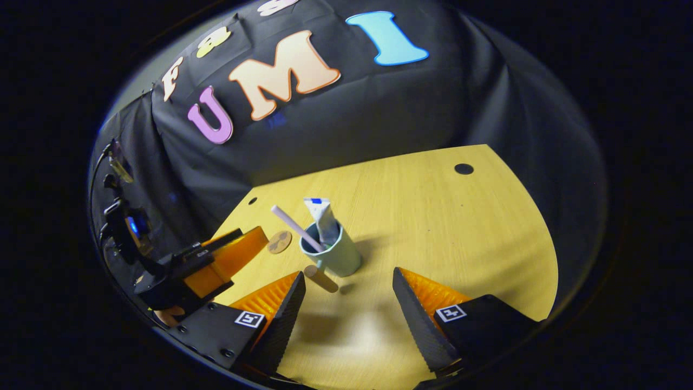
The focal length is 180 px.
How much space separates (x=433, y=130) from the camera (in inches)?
19.14

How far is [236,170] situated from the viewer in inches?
27.83

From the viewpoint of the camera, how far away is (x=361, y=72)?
38.6 cm

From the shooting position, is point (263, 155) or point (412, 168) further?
point (263, 155)

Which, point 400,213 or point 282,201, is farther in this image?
point 282,201

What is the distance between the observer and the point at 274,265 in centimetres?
38.2

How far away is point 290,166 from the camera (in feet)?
2.184

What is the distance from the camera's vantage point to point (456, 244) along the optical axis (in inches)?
10.42

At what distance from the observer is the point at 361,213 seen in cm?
42.6

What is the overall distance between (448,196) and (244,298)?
0.422 metres

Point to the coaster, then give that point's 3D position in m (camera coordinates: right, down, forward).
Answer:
(279, 242), at (-0.191, 0.136, 0.444)

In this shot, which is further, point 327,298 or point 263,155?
point 263,155

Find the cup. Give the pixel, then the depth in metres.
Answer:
[334, 255], 0.253 metres

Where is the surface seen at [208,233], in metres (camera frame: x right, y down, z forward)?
(-0.958, 0.264, 0.885)

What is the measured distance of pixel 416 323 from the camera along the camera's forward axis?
0.075 meters

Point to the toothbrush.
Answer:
(295, 227)

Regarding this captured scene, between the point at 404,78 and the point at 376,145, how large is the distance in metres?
0.285

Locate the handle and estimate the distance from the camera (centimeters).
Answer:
(321, 278), 23.0 centimeters

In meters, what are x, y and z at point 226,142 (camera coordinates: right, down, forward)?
(-0.537, -0.285, 0.594)

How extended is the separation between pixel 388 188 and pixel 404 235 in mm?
179

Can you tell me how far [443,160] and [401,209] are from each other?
258 mm
